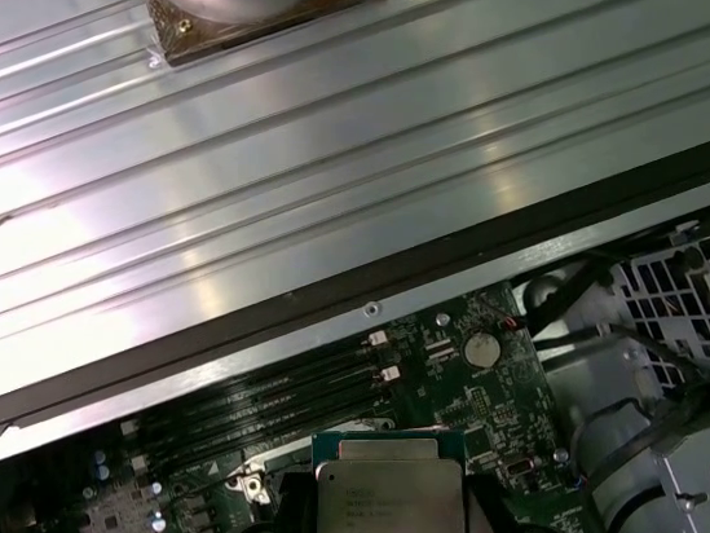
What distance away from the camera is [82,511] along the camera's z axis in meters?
0.289

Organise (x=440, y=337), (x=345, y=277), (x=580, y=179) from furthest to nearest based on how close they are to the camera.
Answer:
(x=580, y=179)
(x=440, y=337)
(x=345, y=277)

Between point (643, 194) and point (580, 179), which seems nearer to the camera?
point (643, 194)

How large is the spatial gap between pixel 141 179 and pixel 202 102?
0.064 metres

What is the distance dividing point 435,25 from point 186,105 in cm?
17.3

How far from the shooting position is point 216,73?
34.1 centimetres

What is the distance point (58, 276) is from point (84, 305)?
27mm

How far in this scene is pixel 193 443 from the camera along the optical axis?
291 millimetres

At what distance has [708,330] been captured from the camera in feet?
0.787

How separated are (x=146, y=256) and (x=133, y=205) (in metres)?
0.036

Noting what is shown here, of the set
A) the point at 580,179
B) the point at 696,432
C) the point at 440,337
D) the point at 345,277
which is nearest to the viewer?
the point at 345,277

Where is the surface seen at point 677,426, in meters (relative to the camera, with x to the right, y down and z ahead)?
(0.139, 0.069, 0.219)

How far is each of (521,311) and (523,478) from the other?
97 millimetres

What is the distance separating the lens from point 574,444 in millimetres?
291

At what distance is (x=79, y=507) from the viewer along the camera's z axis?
289 mm

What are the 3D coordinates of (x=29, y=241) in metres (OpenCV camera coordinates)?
(-0.215, -0.017, 0.333)

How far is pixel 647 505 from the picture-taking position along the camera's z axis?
11.41 inches

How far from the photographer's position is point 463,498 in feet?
0.456

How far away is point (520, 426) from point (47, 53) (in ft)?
1.281

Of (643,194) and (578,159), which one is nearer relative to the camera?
(643,194)

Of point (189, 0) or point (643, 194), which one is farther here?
point (189, 0)

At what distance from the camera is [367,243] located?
0.326m

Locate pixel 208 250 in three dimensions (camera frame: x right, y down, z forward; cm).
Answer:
(-9.4, -1.0, 32.8)
